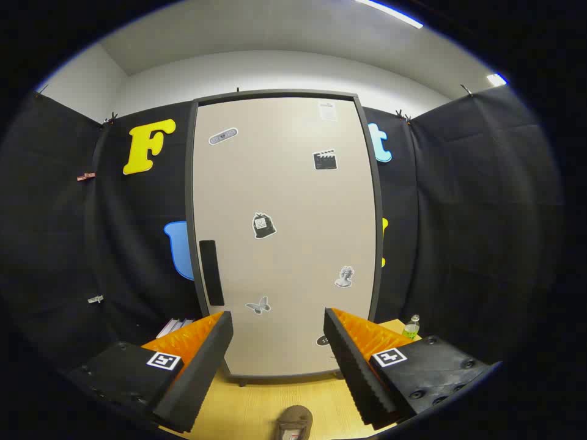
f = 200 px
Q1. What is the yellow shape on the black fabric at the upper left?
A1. It is a large letter F.

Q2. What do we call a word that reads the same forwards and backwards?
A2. It is called a palindrome.

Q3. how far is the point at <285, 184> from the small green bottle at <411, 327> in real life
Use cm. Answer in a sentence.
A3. My estimate is 71.5cm.

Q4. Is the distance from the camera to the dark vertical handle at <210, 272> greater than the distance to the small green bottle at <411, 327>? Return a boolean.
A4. false

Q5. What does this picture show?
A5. A wide fisheye view shows a gripper with orange-lined fingers in front of a pale, dark-framed panel with stickers on it, surrounded by black curtains and colourful letters.

